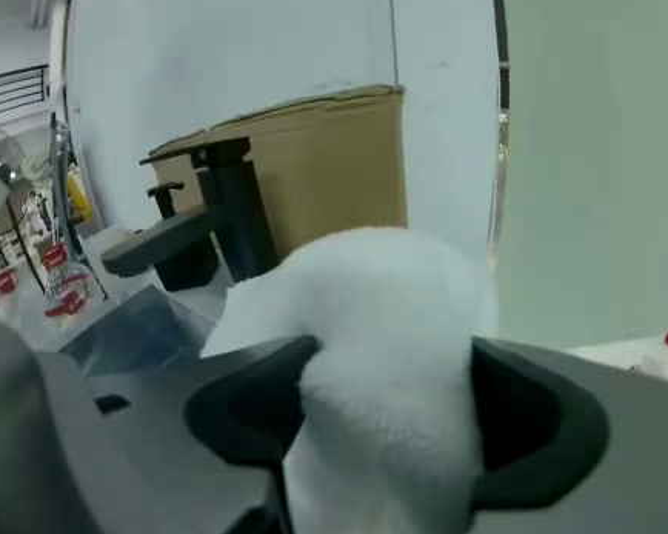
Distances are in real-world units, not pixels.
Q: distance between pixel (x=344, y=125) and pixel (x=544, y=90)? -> ~30.2 centimeters.
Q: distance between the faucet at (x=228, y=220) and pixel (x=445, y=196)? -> ~21.6 centimeters.
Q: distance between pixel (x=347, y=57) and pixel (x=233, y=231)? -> ~22.2 centimeters.
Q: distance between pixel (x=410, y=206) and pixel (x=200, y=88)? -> ~40.2 centimeters.
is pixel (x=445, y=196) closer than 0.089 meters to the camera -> No.
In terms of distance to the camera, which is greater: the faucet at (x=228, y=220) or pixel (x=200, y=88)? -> Pixel (x=200, y=88).
